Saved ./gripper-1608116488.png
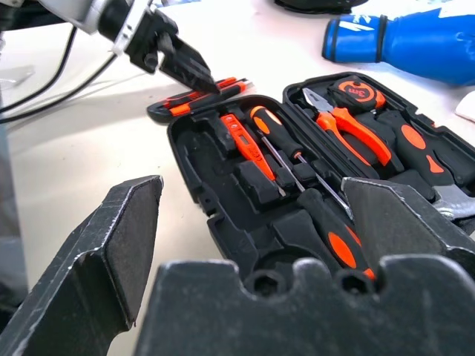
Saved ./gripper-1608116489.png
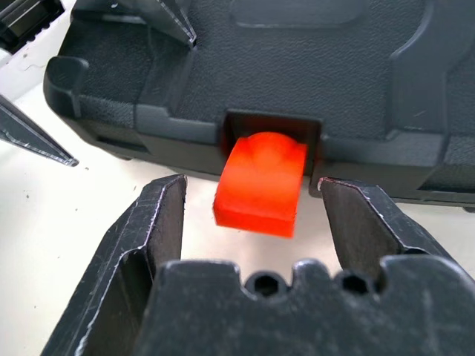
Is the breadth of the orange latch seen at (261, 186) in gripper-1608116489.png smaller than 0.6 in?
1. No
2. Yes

1. No

